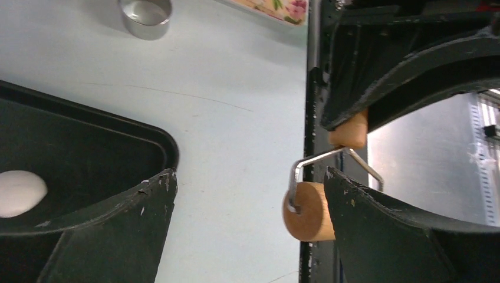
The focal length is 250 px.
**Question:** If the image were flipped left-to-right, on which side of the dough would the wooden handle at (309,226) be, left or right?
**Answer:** left

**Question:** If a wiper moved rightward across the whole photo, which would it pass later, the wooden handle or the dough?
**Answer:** the wooden handle

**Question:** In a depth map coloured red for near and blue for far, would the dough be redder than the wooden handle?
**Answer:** no

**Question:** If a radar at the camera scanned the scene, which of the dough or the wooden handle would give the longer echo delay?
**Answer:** the dough

